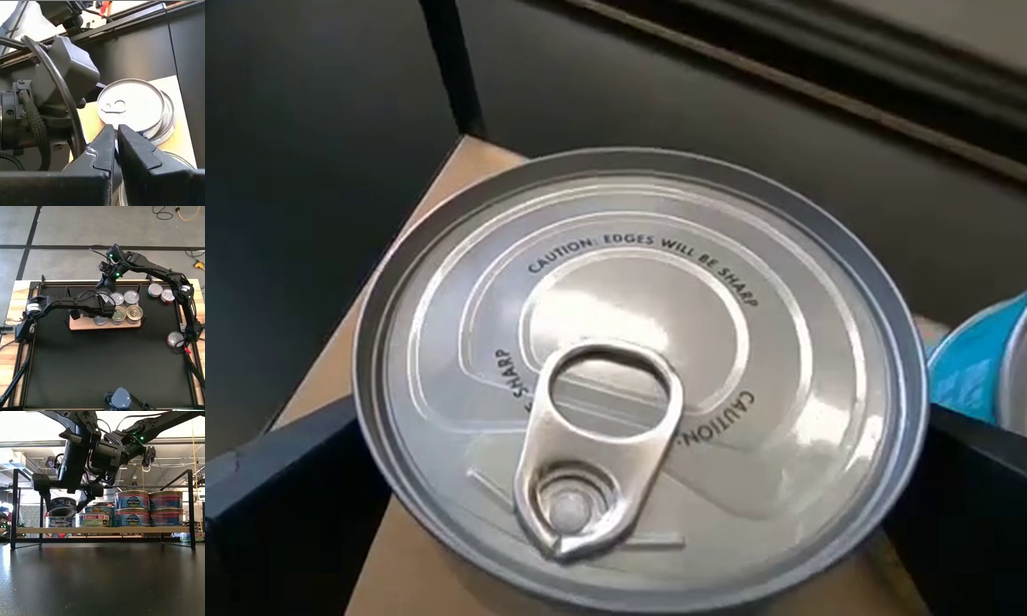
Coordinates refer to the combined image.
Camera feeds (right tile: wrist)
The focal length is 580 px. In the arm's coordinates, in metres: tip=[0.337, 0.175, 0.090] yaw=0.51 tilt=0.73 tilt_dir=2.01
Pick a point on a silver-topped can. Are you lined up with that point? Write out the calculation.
Silver-topped can: at (633, 368)
Going straight down, the gripper lands at: (627, 401)
Error right in the image ≈ -0.002 m
Error up in the image ≈ 0.000 m
Image right, in the arm's axes = (cos(yaw), sin(yaw)) = (cos(0.51), sin(0.51)) = (0.873, 0.488)
Image up, in the arm's axes = (-sin(yaw), cos(yaw)) = (-0.488, 0.873)
Move = error right × image right + error up × image up = -0.002 × (0.873, 0.488) + 0.000 × (-0.488, 0.873) = (-0.002, -0.001) m
Target = tip + move = (0.337, 0.175) + (-0.002, -0.001) = (0.335, 0.174) m
Distance to move = √((-0.002)² + (-0.001)²) = 0.002 m
Lined up (within 0.02 m)? 0.002 < 0.02, so yes
